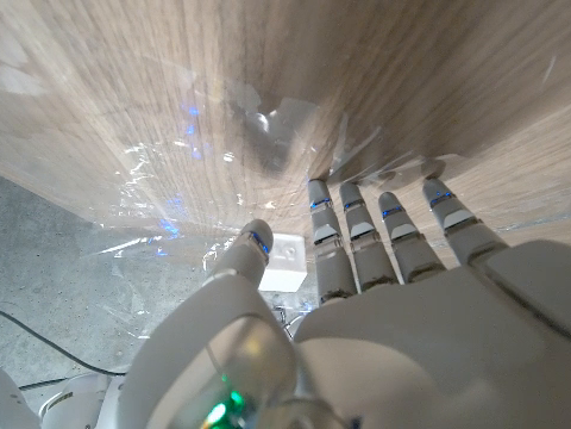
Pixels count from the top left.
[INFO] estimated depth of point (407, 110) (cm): 11.0
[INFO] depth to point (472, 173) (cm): 15.0
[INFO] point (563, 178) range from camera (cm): 14.9
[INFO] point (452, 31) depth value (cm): 7.9
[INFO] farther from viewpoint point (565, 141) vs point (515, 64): point (565, 141)
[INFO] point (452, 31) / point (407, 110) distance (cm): 3.2
